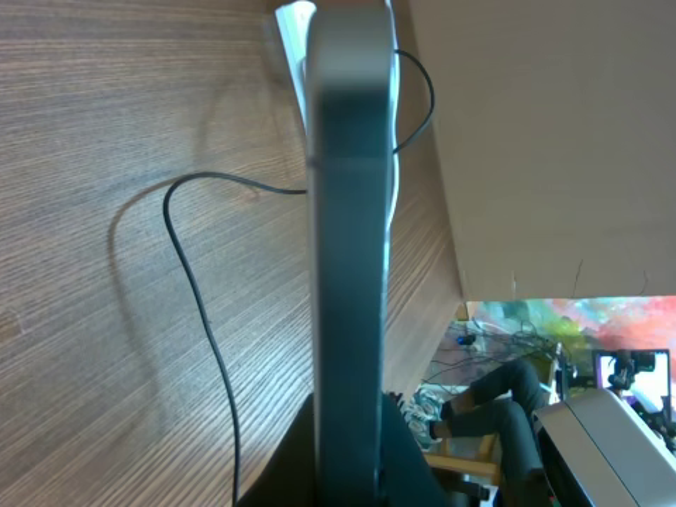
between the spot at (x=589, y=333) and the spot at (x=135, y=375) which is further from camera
The spot at (x=589, y=333).

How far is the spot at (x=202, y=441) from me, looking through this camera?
~37.4 centimeters.

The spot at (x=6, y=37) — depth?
~27.0 centimeters.

